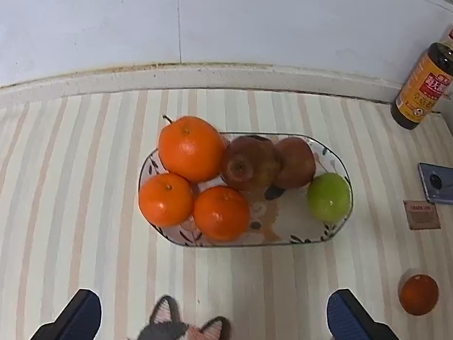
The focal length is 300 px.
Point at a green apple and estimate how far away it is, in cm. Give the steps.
Pixel: (330, 190)
Endpoints: (329, 172), (329, 223)
Size in pixels = 223 - 172 = 51 px
Actual size ≈ 6.2 cm
Distance from the camera = focal length * actual size / size in pixels = 300 * 6.2 / 51 = 36.5 cm
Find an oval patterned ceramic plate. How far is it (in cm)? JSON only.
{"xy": [282, 219], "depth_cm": 37.7}
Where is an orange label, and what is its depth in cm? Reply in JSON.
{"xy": [428, 83], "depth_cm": 36.3}
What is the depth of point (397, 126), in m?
0.465
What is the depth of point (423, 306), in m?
0.300
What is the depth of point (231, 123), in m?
0.445
